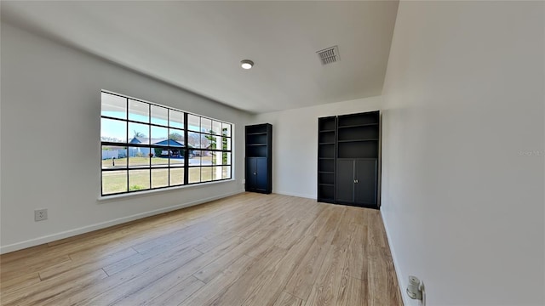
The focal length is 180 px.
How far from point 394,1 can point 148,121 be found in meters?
3.84

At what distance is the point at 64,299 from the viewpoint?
1321 millimetres

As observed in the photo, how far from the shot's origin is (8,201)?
194cm

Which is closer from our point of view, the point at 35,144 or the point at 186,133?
the point at 35,144

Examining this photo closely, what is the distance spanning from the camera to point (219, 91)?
3.66 metres

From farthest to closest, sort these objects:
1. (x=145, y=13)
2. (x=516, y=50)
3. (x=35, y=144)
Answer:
(x=35, y=144) → (x=145, y=13) → (x=516, y=50)

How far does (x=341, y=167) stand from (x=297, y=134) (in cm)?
153

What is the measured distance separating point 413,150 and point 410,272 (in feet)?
2.78

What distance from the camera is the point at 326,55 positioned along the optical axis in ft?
7.90

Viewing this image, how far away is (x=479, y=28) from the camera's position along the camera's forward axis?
0.51 metres

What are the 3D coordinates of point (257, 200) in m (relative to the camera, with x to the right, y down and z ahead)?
(-0.37, 1.18, 4.37)

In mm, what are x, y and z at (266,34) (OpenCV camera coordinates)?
(-63, -1360, 2006)

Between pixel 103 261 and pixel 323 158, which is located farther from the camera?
pixel 323 158

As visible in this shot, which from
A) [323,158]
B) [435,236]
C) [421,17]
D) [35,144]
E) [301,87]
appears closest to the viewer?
[435,236]

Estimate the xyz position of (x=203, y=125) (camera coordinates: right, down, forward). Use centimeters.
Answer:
(-169, -67, 427)

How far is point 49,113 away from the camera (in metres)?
2.18

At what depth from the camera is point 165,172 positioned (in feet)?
11.4

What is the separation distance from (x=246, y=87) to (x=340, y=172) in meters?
2.77

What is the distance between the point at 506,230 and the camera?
408mm

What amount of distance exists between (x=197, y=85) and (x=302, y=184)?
345 cm

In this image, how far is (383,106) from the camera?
3320mm

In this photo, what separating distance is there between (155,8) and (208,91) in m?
2.01
